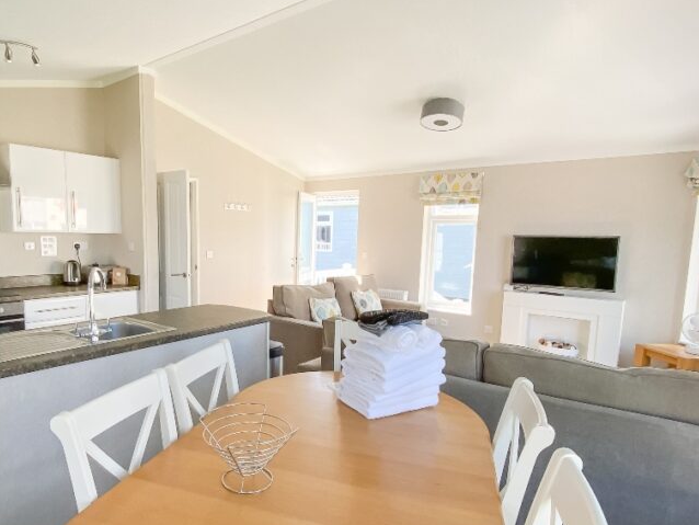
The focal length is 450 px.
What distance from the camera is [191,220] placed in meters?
4.32

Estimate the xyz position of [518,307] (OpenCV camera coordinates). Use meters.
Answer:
(1.80, 0.52, 5.34)

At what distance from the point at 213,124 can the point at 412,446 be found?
462 centimetres

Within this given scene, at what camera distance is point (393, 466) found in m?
1.04

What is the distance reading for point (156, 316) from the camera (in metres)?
2.33

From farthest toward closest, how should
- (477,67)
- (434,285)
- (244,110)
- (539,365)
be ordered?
1. (434,285)
2. (244,110)
3. (477,67)
4. (539,365)

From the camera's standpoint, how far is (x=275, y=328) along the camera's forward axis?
3.93 m

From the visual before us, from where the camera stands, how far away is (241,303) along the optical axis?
216 inches

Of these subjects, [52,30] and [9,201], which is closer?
[52,30]

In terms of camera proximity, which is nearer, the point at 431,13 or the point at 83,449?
the point at 83,449

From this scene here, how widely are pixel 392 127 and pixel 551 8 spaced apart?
6.66 ft

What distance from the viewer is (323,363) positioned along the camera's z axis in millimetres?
3175

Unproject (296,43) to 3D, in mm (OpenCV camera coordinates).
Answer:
(-417, -1577, 3379)

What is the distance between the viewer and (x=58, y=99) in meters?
3.64

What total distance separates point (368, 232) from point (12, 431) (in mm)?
5329

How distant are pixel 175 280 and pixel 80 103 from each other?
1.77 m

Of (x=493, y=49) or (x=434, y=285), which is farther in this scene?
(x=434, y=285)

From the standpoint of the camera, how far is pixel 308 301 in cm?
436

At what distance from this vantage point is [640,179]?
4.97 meters

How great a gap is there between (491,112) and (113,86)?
3336 mm

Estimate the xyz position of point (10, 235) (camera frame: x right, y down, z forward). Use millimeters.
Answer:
(-2765, -226, 3331)

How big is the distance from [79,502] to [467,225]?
557cm

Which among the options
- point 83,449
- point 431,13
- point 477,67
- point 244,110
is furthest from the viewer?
point 244,110
